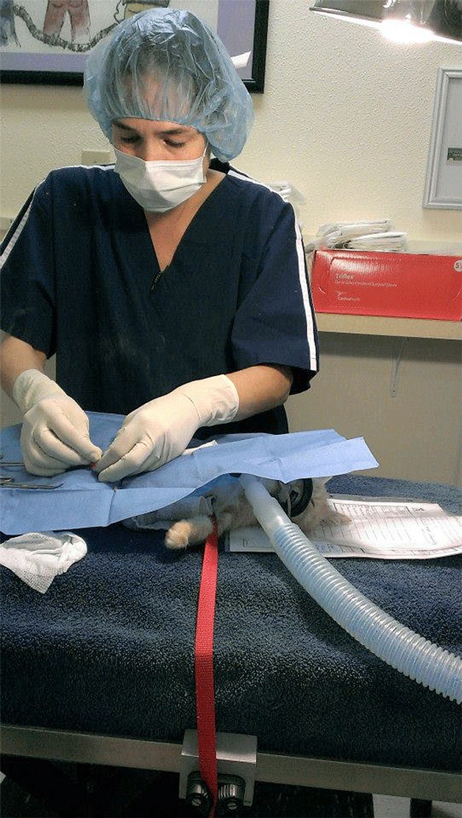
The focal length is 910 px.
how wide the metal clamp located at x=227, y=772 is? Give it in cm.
Roughly 11.2cm.
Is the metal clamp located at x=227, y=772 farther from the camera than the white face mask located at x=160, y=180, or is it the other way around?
Looks like the white face mask.
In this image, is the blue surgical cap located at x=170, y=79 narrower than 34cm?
yes
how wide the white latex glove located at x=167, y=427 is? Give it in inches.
It's about 3.8in across.
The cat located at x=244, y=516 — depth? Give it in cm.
That's 139.4cm.
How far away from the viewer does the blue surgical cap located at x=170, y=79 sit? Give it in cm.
Approximately 155.4cm.
